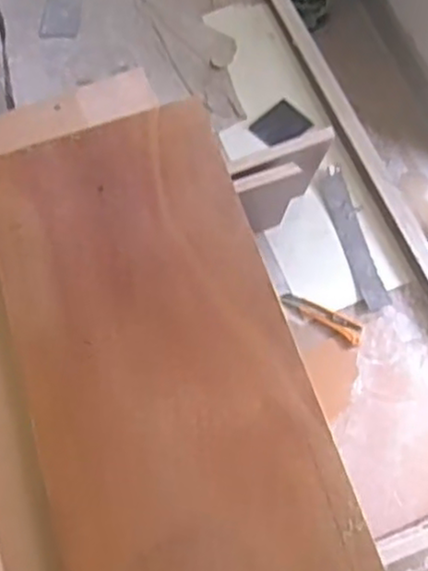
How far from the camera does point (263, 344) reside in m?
0.644

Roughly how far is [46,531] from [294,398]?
0.823ft

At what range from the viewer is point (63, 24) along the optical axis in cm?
145.9

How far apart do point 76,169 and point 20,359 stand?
0.692 ft

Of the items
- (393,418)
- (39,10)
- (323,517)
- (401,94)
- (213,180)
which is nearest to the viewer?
(323,517)

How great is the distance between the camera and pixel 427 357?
1.177 m

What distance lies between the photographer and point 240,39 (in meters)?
1.419

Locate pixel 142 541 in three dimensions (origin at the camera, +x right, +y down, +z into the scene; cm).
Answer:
(-6.2, 22.3, 59.3)

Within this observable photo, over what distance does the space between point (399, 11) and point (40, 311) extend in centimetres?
127.3

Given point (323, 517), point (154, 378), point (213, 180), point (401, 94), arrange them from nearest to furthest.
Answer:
point (323, 517), point (154, 378), point (213, 180), point (401, 94)

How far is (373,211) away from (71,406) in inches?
31.07

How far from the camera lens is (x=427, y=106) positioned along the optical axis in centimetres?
161.9

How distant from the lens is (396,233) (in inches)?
48.60

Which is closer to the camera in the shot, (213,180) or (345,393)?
(213,180)

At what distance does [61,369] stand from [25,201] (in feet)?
0.617

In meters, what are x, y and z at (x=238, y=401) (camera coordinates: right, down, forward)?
(0.022, 0.107, 0.629)

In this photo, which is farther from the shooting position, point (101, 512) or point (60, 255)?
point (60, 255)

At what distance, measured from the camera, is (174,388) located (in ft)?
2.096

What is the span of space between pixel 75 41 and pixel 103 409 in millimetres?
1034

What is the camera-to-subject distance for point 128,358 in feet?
2.132

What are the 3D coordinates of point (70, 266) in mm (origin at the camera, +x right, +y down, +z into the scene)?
(-143, -19, 691)

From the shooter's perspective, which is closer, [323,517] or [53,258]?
[323,517]

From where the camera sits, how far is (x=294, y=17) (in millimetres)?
1404
